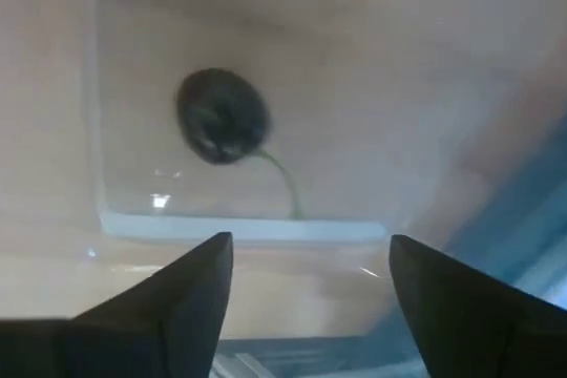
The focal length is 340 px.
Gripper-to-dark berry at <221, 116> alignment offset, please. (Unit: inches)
1.2 inches left and 1.5 inches up
